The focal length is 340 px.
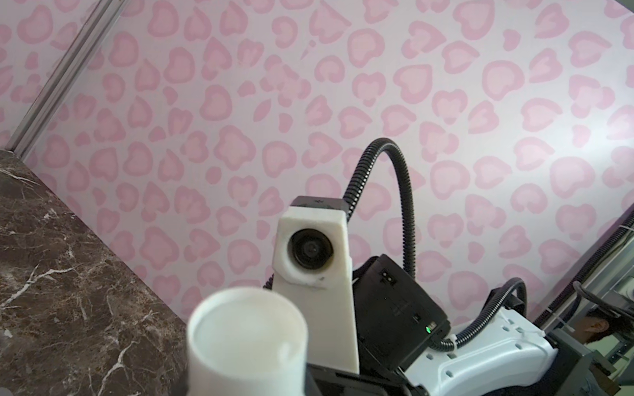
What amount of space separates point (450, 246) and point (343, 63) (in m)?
0.395

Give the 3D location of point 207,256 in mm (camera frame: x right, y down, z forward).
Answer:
(-239, 117, 703)

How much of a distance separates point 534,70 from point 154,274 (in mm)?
837

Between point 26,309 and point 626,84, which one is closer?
point 26,309

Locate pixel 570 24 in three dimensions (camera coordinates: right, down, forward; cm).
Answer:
(44.4, -29.6, 73.4)

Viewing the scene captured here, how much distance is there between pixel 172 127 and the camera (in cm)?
68.0

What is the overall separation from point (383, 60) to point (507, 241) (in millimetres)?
400

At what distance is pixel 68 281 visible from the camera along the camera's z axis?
0.469 metres

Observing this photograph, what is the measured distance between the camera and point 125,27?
0.655 m

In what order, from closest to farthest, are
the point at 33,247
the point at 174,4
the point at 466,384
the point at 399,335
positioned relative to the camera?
1. the point at 399,335
2. the point at 466,384
3. the point at 33,247
4. the point at 174,4

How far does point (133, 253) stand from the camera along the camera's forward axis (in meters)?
0.688

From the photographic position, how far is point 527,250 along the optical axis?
74.8 cm

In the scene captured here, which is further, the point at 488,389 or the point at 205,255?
the point at 205,255

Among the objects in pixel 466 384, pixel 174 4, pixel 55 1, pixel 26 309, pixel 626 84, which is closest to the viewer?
pixel 466 384

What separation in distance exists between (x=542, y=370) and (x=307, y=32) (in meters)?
0.604

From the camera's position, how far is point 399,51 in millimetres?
713

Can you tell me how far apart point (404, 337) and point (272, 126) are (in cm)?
52.8

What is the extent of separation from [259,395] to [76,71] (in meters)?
0.821

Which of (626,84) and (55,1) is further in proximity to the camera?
(626,84)

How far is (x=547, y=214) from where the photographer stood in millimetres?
746

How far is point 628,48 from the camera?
742mm

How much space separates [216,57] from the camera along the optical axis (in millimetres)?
679

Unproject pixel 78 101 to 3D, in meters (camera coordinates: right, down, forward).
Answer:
(-0.525, -0.201, 0.656)
